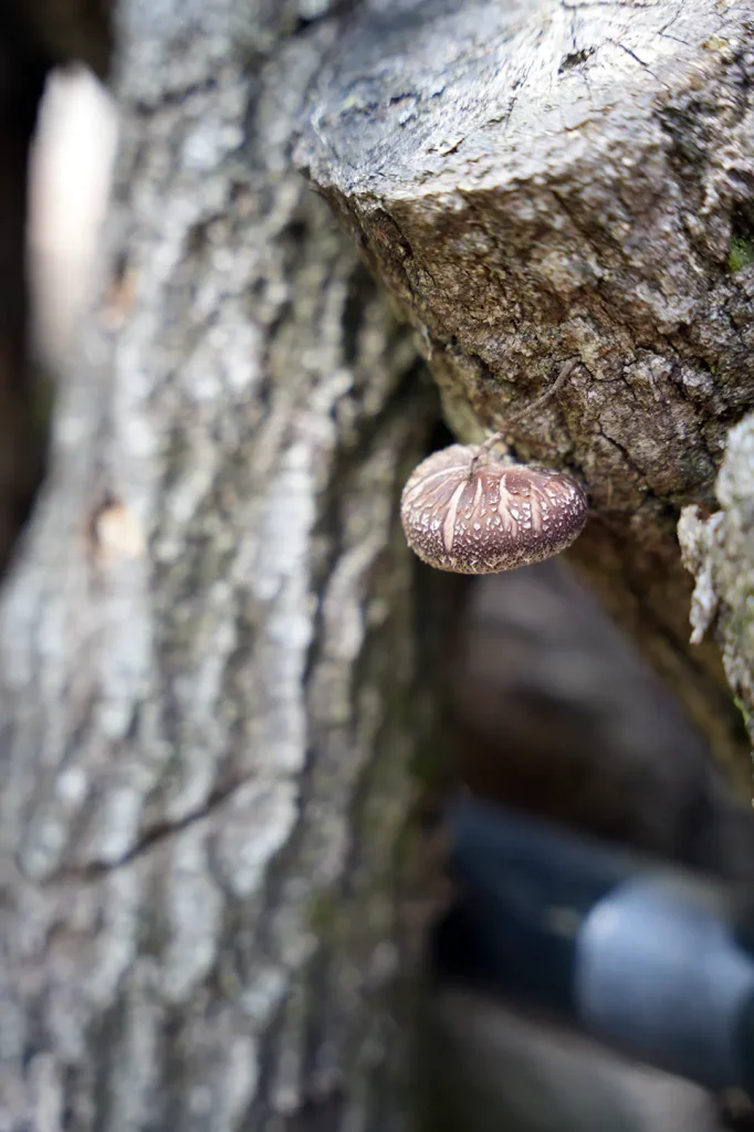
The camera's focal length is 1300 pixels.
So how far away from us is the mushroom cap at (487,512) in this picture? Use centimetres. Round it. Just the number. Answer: 27
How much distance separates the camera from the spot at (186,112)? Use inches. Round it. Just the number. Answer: 15
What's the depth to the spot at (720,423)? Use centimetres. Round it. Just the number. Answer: 28
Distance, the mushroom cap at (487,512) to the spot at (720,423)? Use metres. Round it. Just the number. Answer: 0.06
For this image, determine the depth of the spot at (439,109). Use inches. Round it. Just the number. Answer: 11
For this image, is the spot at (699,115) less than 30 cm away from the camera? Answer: Yes
